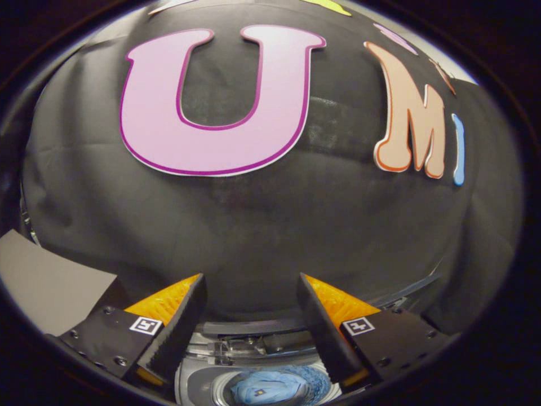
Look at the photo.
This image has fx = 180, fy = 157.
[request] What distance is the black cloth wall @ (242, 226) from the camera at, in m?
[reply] 0.257 meters.
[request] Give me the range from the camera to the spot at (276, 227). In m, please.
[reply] 0.265 meters.
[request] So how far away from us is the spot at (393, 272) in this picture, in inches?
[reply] 14.6 inches.
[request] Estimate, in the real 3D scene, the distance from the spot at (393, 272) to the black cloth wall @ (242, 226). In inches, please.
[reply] 16.4 inches.
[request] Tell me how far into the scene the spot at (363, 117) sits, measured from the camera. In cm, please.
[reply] 21.5 centimeters.
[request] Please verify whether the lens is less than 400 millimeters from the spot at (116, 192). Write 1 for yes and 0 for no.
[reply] 1
